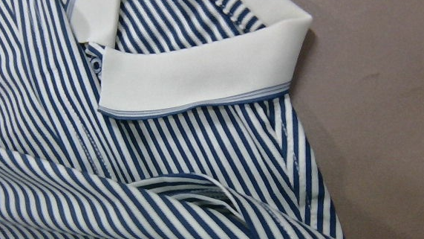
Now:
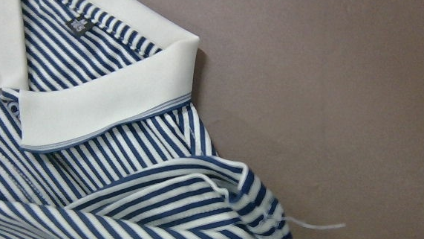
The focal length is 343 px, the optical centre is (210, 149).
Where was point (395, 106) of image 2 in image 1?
out of view
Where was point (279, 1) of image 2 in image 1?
out of view
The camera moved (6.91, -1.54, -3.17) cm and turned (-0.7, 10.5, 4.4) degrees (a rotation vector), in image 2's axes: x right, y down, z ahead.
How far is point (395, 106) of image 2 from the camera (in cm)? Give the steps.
In image 1: out of view, so can't triangulate
Depth by eye ≈ 19.8 cm
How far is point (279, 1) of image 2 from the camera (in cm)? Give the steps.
In image 1: out of view, so can't triangulate
Depth by eye ≈ 21.5 cm
